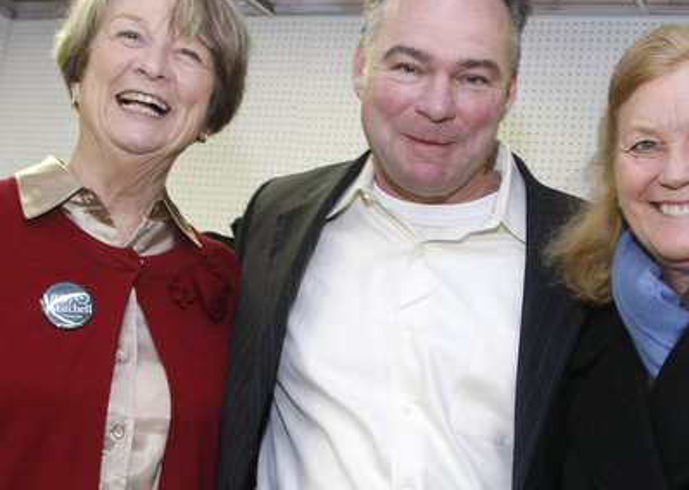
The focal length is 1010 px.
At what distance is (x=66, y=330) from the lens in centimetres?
155

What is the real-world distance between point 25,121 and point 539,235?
3.94 meters

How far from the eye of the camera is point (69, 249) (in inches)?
63.9

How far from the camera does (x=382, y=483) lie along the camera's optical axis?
1684 millimetres

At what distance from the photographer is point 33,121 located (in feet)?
17.0

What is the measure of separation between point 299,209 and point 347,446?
1.60ft

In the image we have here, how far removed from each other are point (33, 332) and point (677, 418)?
0.95 meters

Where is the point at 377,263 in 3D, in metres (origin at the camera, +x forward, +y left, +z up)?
(1.88, -0.06, -0.03)

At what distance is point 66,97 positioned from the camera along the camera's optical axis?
5022mm

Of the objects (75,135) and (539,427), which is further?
(75,135)

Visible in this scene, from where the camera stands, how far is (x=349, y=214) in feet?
6.50

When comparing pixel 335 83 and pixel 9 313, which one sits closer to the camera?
pixel 9 313

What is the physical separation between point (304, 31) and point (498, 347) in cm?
323

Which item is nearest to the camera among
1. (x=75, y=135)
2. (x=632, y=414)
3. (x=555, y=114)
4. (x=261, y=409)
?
(x=632, y=414)

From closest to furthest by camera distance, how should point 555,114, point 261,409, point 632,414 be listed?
point 632,414
point 261,409
point 555,114

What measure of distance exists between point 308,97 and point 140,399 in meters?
3.18

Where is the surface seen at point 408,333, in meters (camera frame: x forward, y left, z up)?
(1.77, -0.11, -0.16)

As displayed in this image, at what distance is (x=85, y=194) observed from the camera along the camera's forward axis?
170 cm

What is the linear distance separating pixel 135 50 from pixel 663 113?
2.94 ft

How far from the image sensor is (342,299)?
6.05 feet

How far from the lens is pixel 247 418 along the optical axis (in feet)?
5.55

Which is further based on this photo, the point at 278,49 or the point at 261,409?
the point at 278,49

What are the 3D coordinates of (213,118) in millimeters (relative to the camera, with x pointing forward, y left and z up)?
(1936, 246, 239)
